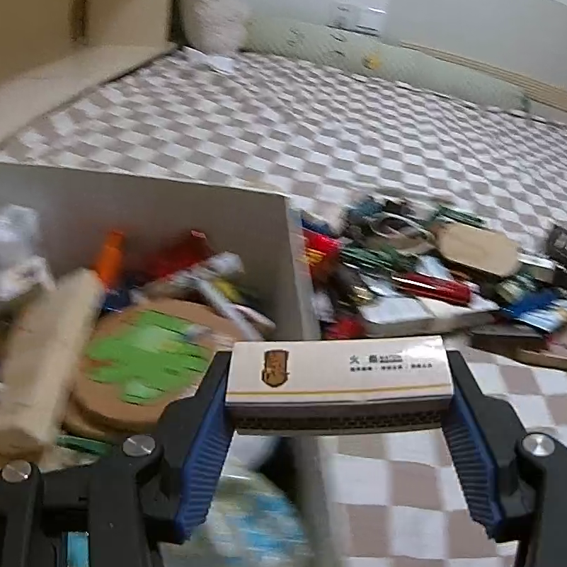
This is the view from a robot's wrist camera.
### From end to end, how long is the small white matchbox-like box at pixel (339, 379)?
Approximately 0.05 m.

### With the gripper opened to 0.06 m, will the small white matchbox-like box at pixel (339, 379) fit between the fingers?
Yes.

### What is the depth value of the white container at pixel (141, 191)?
Approximately 0.30 m.

